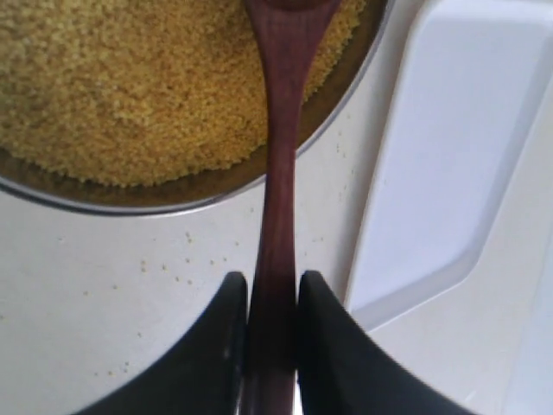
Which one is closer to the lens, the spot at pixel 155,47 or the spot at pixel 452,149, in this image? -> spot at pixel 155,47
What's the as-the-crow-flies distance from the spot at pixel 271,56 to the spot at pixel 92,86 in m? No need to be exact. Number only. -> 0.05
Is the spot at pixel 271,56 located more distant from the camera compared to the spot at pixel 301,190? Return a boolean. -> False
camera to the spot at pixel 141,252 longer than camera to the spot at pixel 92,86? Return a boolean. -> True
